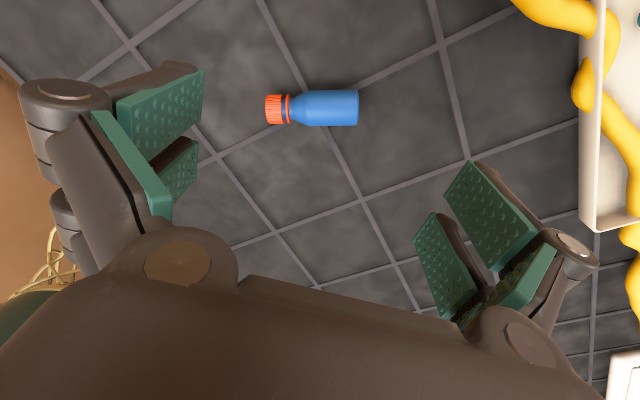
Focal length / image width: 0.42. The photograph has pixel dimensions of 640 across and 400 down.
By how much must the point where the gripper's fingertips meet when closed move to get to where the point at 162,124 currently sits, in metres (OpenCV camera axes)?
(-0.051, -0.009, -0.042)

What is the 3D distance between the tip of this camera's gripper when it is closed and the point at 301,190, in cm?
15.1

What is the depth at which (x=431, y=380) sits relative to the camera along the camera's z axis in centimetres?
3.4

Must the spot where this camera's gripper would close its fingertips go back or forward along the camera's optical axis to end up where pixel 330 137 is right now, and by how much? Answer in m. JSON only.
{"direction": "forward", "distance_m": 0.112}

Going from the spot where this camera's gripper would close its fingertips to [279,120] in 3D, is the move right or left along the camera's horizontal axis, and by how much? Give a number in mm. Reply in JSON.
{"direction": "left", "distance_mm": 34}

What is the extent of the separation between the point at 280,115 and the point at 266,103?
13 millimetres

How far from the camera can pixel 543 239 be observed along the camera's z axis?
0.085 metres

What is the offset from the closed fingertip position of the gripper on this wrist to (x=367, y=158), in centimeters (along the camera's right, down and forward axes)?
(4.0, -2.3, 12.7)

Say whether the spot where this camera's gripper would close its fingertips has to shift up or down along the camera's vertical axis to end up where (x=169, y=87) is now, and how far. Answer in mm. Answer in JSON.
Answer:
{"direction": "up", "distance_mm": 20}

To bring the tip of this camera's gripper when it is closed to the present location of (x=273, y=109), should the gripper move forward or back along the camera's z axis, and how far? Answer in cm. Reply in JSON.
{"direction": "forward", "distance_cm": 8.1}

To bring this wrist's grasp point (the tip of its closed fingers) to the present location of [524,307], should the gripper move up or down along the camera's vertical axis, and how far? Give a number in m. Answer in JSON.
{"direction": "down", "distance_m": 0.037}

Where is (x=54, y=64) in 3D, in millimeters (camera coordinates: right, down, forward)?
(-206, -105, 220)

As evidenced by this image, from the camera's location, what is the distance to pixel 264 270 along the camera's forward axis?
34.9cm

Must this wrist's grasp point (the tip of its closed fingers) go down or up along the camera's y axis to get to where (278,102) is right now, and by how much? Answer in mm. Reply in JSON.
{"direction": "up", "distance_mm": 58}

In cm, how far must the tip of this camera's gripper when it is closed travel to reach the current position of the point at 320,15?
13.0

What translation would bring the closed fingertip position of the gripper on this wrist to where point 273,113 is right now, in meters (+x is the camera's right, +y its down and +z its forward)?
(-0.037, -0.050, 0.083)

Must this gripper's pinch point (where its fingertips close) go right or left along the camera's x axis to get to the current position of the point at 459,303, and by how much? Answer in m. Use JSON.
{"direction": "right", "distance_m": 0.050}

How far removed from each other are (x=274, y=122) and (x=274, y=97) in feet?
0.060

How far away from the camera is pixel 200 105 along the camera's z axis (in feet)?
0.364
